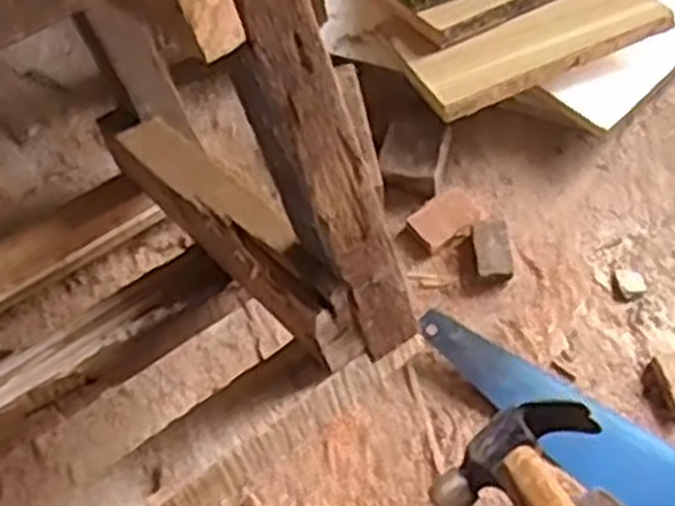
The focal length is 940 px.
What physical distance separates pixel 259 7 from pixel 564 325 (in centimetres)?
46.2

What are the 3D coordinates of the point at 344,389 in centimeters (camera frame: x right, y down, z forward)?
(0.5, 8.6, 61.1)

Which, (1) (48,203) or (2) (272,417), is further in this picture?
(1) (48,203)

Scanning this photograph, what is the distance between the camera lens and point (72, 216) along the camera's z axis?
34.09 inches

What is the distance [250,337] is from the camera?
823 mm

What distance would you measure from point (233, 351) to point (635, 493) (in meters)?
0.353

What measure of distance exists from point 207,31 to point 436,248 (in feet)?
1.456

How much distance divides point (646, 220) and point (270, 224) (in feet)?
1.329

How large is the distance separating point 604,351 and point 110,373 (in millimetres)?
402

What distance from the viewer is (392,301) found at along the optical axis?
1.953 ft

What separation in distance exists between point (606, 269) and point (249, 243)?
36.0 centimetres

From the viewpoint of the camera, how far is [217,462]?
58.4 centimetres

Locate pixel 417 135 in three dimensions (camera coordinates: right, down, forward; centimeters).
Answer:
(7.6, -11.2, 88.0)

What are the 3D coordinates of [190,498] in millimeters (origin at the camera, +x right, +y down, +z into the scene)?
(-86, 144, 581)

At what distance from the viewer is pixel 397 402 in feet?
2.580

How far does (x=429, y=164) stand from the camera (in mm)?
866

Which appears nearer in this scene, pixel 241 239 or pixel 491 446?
pixel 491 446

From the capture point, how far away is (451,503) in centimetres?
52.0

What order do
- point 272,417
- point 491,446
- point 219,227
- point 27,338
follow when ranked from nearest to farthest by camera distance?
point 491,446 → point 272,417 → point 219,227 → point 27,338

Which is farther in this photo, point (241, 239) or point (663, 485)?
point (663, 485)

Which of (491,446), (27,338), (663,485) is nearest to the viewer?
(491,446)

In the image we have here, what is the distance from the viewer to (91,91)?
3.193 ft

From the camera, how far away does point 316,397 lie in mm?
602
